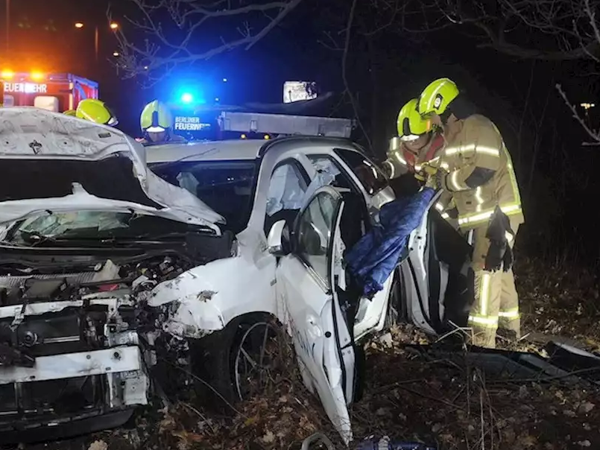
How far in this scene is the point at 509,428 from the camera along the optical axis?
15.6 feet

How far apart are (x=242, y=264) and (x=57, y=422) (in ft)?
4.29

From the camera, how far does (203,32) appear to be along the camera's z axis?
1964 cm

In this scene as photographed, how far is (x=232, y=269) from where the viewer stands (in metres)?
4.93

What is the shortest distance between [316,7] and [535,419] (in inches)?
471

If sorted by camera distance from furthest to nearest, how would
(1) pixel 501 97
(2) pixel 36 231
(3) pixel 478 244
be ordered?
(1) pixel 501 97
(3) pixel 478 244
(2) pixel 36 231

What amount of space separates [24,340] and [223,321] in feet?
3.38

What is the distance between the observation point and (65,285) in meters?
4.78

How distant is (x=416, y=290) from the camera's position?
6.67 m

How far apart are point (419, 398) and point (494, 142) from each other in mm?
2257

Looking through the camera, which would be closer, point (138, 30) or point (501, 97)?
point (501, 97)

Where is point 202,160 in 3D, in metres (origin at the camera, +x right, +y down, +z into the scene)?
(-0.66, -0.44, 6.22)

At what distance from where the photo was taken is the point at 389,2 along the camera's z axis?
35.2 ft

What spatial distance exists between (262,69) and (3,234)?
16322mm

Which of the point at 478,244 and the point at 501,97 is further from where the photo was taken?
the point at 501,97

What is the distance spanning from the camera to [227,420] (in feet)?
15.9

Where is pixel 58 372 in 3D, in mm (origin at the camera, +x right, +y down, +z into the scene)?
(-1185, 726, 4414)

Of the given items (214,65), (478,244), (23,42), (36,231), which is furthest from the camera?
(23,42)

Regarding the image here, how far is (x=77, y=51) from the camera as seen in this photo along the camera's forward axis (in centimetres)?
5356

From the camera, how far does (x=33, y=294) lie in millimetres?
4654

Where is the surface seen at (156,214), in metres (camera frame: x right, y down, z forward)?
(-0.81, -0.06, 5.16)

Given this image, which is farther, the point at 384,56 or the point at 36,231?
the point at 384,56

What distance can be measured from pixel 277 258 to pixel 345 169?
1.62 metres
